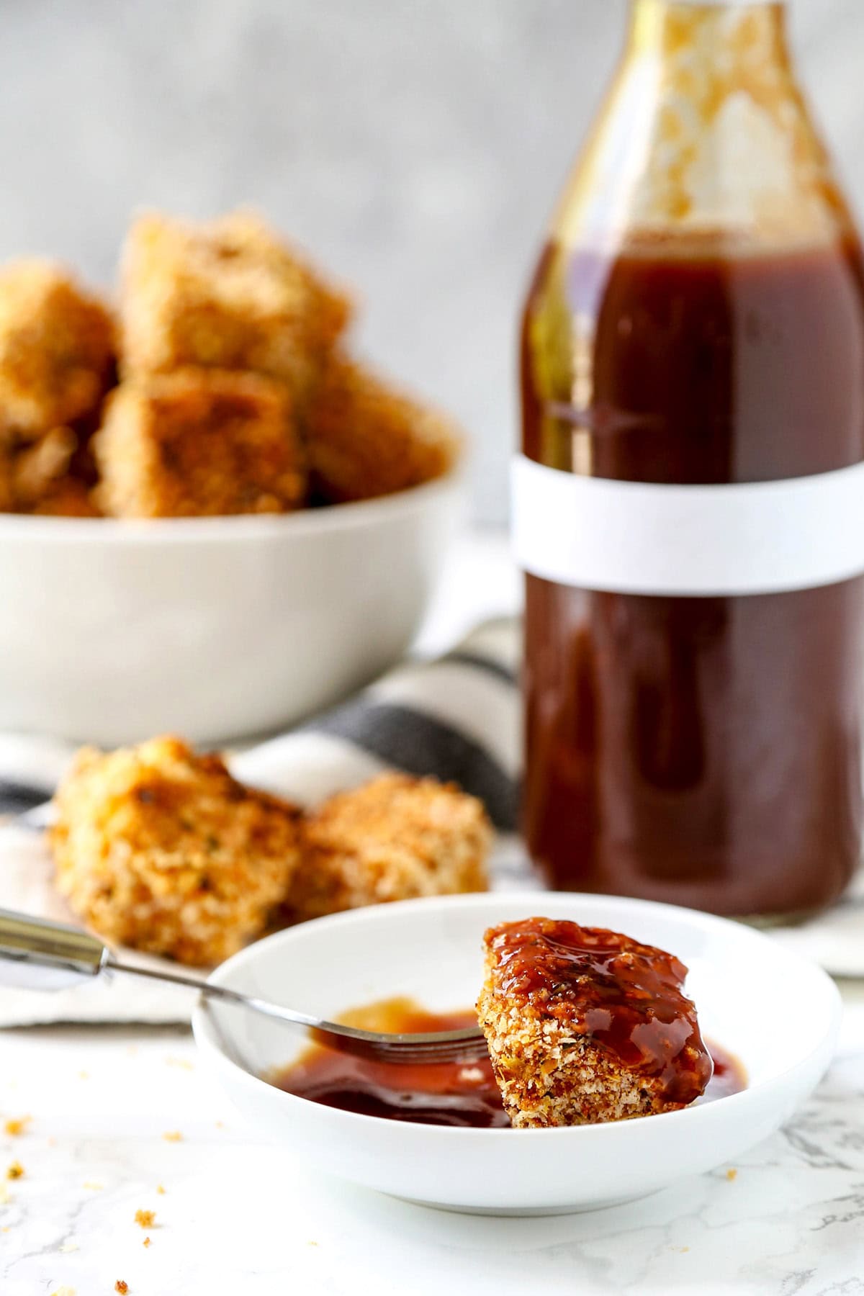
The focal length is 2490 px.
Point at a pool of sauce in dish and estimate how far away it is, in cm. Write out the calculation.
Position in the image: (430, 1081)
Edge pixels: (267, 1077), (745, 1085)
Size in pixels = √((745 - 267)² + (1085 - 1077)²) = 478 px
Physical size ≈ 8.7 cm
Depth = focal length · physical size / size in pixels = 2490 · 8.7 / 478 = 45.3 cm
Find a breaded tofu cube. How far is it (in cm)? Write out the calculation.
Position in the image: (171, 849)
Edge pixels: (55, 800), (283, 898)
Size in pixels = √((283 - 55)² + (898 - 800)²) = 248 px
Physical size ≈ 5.2 cm
Depth = focal length · physical size / size in pixels = 2490 · 5.2 / 248 = 52.2 cm
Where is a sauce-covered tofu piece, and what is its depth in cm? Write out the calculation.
Position in the image: (587, 1024)
Edge pixels: (486, 965), (701, 1091)
Size in pixels = √((701 - 486)² + (1091 - 965)²) = 249 px
Physical size ≈ 4.2 cm
Depth = focal length · physical size / size in pixels = 2490 · 4.2 / 249 = 42.0 cm
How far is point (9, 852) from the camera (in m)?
0.542
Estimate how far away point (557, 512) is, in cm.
53.9
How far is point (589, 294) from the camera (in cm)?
52.1
